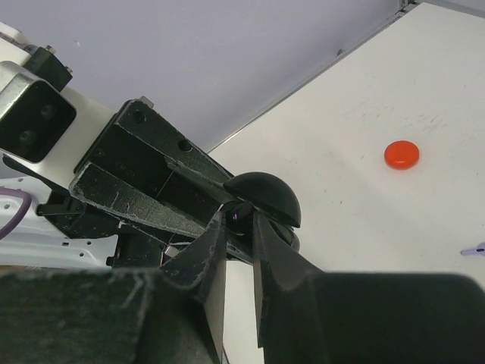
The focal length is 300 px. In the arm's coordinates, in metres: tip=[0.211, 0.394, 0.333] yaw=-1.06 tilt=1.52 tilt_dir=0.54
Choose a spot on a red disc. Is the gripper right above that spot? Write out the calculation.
Red disc: at (402, 155)
Where the gripper would land: (240, 219)
Error right in the image ~ 0.133 m
Error up in the image ~ 0.231 m
Image right, in the arm's axes = (cos(yaw), sin(yaw)) = (cos(-1.06), sin(-1.06)) = (0.489, -0.872)
Image up, in the arm's axes = (-sin(yaw), cos(yaw)) = (0.872, 0.489)
Move = error right * image right + error up * image up = 0.133 * (0.489, -0.872) + 0.231 * (0.872, 0.489) = (0.266, -0.003) m
New position = tip + move = (0.211, 0.394) + (0.266, -0.003) = (0.477, 0.391) m
Length of the move = sqrt(0.266**2 + (-0.003)**2) = 0.266 m
Lined up (within 0.02 m)? 0.266 >= 0.02, so no
